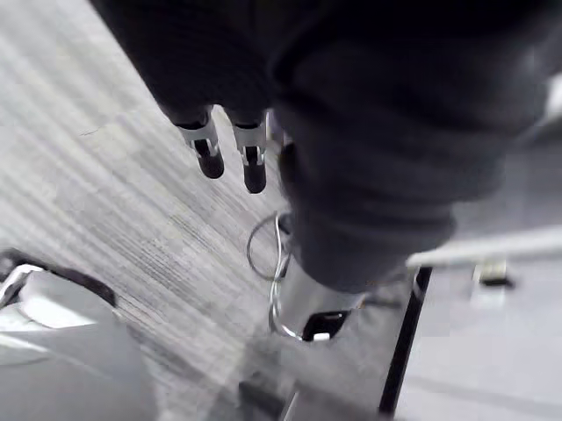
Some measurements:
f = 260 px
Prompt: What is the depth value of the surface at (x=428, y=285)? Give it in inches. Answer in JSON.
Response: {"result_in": 41.1}

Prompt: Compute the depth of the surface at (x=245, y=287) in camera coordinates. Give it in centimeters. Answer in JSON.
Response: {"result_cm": 70.2}

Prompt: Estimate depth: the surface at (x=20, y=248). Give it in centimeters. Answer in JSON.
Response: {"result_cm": 47.7}

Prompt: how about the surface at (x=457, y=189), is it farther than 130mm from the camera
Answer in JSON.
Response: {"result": false}

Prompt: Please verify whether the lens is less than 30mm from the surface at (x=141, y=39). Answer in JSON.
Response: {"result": false}

